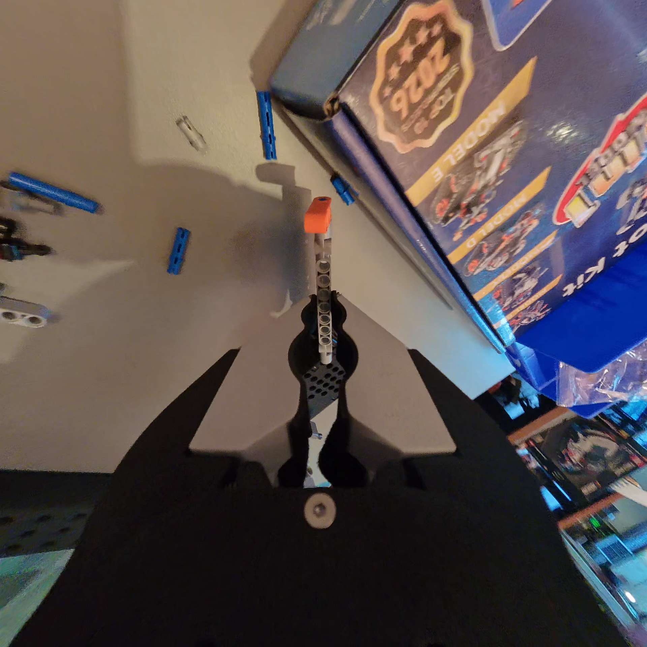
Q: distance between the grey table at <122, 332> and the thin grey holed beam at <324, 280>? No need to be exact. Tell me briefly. Around 5 inches, point to point.
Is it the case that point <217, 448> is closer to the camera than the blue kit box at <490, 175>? yep
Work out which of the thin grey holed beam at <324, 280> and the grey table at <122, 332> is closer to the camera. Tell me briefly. Going with the thin grey holed beam.
